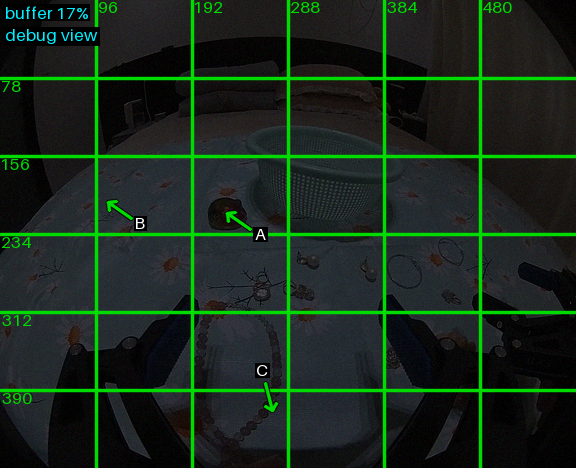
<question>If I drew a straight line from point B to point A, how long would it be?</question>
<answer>9.9 inches</answer>
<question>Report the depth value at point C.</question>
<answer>4.2 inches</answer>
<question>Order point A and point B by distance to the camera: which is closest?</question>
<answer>Point A</answer>
